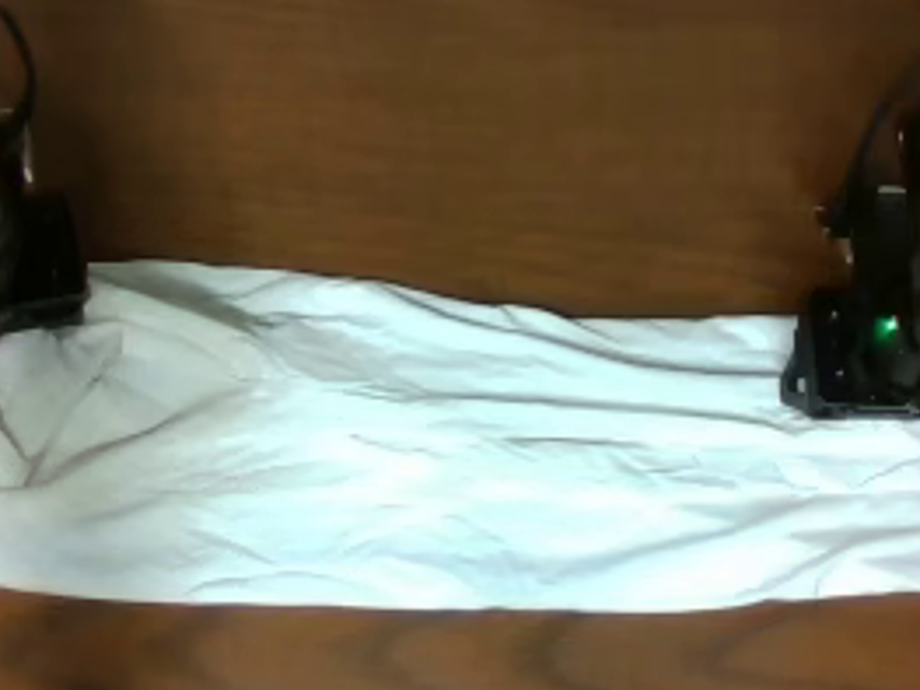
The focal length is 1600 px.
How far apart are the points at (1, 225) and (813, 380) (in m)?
0.415
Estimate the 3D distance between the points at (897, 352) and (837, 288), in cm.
5.7
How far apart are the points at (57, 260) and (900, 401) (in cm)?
44.3
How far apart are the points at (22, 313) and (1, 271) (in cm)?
3.2
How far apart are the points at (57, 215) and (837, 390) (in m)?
0.415
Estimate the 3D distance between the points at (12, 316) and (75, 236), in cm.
5.3
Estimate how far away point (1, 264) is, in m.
0.793
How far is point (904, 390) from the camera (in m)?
0.820
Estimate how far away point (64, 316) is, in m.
0.835
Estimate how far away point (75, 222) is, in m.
0.831
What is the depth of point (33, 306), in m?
0.834
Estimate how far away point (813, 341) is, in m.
0.829
